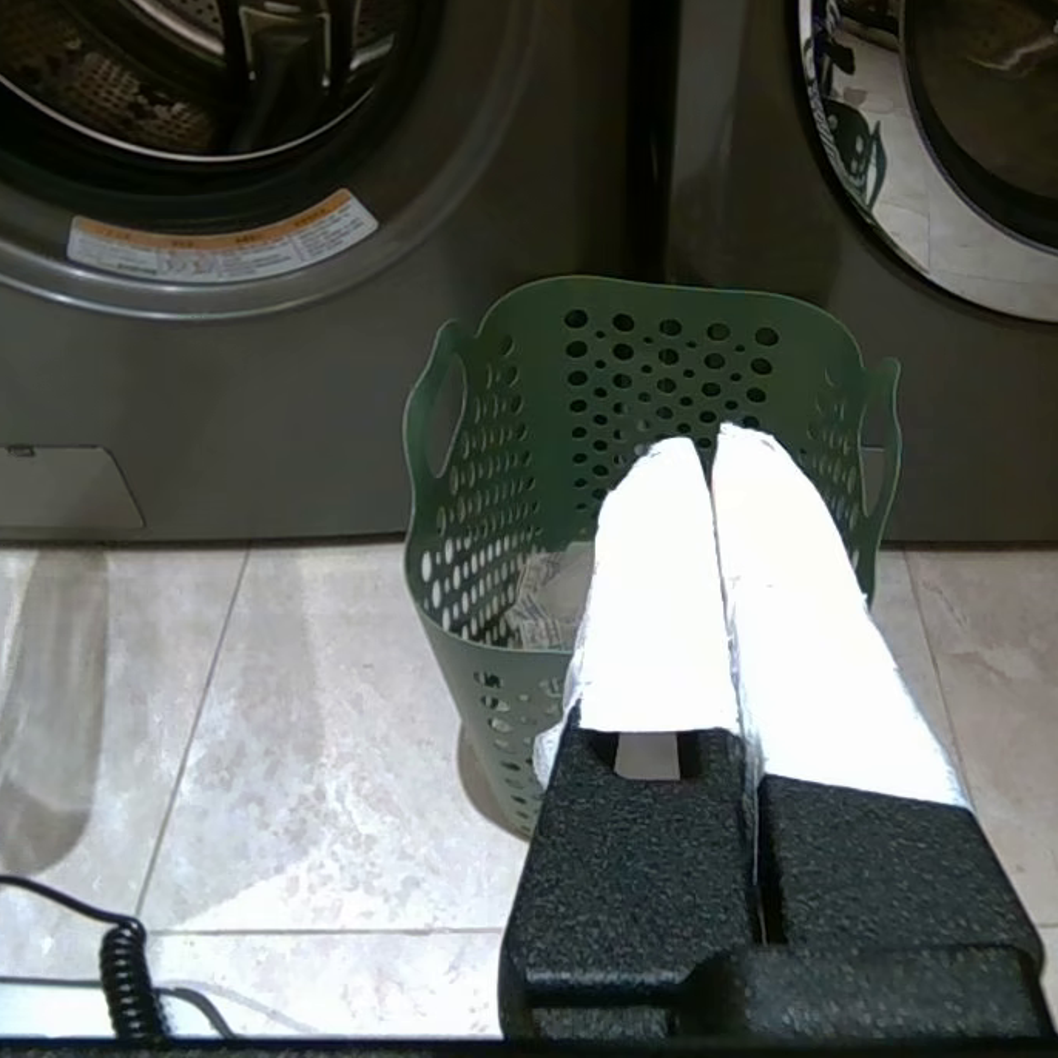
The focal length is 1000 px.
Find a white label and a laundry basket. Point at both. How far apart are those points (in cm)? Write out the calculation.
White label: at (185, 258), depth: about 82.2 cm
Laundry basket: at (611, 366), depth: about 89.7 cm
Offset in the image plane: about 35.7 cm
Depth offset = 89.7 - 82.2 = 7.5 cm
Total distance = sqrt(offset in the image plane^2 + depth offset^2) = sqrt(35.7^2 + 7.5^2) = 36.5 cm
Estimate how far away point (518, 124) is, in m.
0.755
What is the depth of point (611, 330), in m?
0.870
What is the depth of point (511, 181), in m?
0.785
